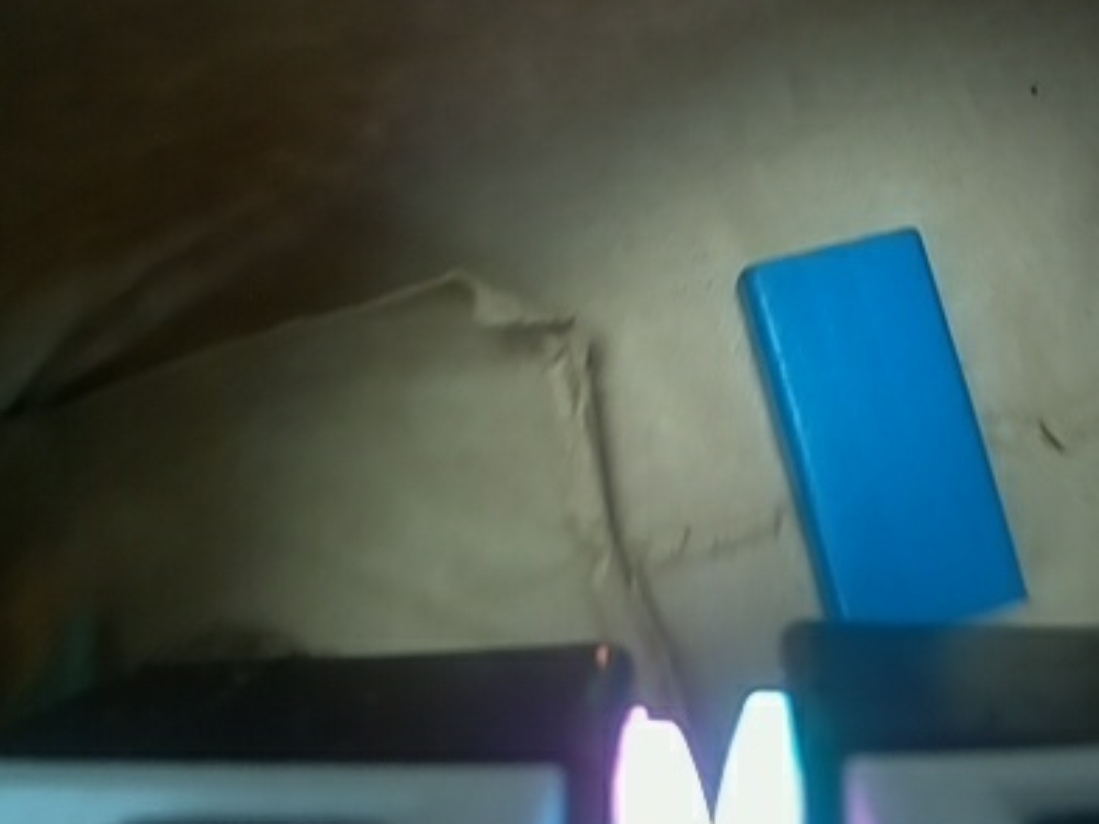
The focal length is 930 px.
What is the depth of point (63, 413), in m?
0.154
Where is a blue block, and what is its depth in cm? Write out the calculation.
Pixel: (912, 545)
Opposite edges: (785, 461), (971, 411)
Span in pixels = sqrt((971 - 785)^2 + (461 - 411)^2) = 193 px
Physical span ≈ 3.0 cm
Depth = focal length * physical span / span in pixels = 930 * 3.0 / 193 = 14.5 cm
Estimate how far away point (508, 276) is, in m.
0.158
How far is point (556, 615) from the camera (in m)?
0.152
